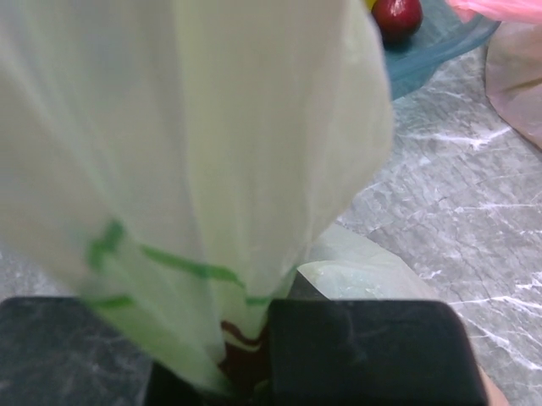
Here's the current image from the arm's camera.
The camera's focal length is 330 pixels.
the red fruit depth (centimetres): 33.2
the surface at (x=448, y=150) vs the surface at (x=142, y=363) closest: surface at (x=142, y=363)
